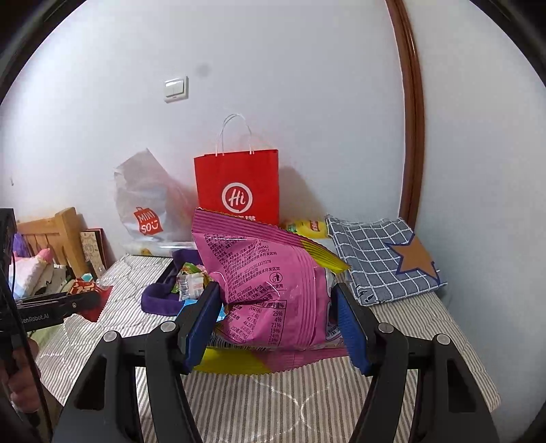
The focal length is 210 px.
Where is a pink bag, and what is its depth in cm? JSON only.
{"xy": [273, 285], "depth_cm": 10.2}
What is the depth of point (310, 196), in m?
0.676
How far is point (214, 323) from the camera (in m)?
0.095
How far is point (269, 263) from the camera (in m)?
0.108
